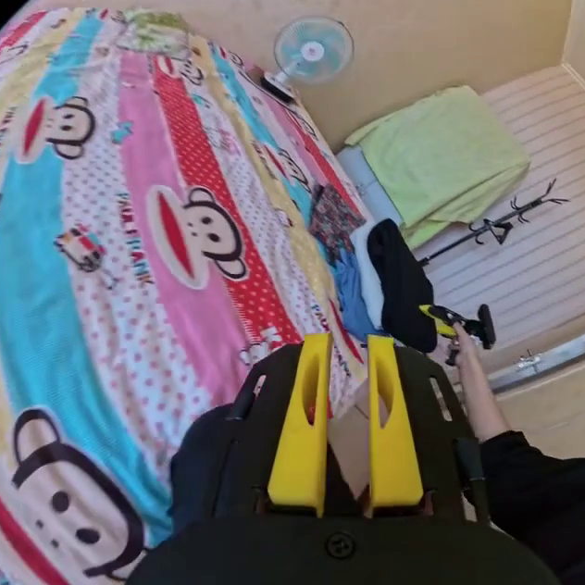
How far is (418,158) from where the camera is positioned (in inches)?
59.47

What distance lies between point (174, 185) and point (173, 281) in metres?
0.184

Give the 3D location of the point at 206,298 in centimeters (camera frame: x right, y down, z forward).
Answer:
(-11.4, 0.5, 34.5)

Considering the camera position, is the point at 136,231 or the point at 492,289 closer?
the point at 136,231

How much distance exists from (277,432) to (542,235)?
2158mm

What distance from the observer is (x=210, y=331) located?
0.322 meters

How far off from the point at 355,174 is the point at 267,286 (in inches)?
64.75

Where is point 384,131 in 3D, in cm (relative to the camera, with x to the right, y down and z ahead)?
(57.3, -116.1, 160.6)

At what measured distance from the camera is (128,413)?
213mm

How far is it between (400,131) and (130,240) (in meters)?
1.867

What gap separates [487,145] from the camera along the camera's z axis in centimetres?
128.7

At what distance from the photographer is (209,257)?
1.259 ft

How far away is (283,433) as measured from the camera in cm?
7.2

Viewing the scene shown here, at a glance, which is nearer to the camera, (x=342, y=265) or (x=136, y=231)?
(x=136, y=231)

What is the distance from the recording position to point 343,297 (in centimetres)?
57.3

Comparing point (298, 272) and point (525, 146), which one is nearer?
point (298, 272)

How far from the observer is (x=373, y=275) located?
0.589 metres

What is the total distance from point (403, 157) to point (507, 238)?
93.6 centimetres

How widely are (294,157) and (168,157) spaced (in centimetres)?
47.5

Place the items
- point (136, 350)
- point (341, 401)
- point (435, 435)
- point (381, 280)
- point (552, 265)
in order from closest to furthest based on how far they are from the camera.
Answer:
point (435, 435) → point (136, 350) → point (341, 401) → point (381, 280) → point (552, 265)

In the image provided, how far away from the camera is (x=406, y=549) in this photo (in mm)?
32

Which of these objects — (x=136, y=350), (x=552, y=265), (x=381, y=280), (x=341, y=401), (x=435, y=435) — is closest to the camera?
(x=435, y=435)

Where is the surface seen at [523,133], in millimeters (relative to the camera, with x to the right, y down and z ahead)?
(1574, -1315, 1258)
